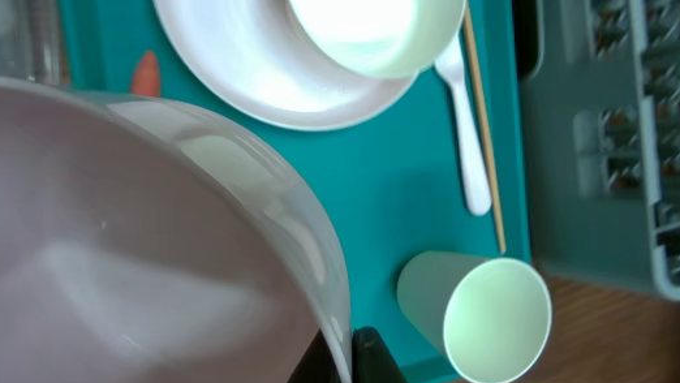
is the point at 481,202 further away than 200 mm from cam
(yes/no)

Yes

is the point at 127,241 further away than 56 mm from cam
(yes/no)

Yes

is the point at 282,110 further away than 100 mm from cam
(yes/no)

Yes

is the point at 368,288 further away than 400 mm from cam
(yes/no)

No

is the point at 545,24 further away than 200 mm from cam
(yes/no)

Yes

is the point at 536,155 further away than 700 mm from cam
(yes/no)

No

